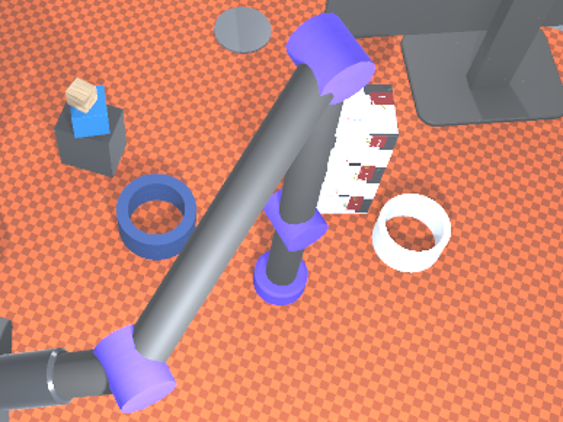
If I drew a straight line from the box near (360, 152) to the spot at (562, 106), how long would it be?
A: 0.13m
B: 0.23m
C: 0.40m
C
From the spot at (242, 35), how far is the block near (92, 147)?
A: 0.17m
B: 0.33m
B
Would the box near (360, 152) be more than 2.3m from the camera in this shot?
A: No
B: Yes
A
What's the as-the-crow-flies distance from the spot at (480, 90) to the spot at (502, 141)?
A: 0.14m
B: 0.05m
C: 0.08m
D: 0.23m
C
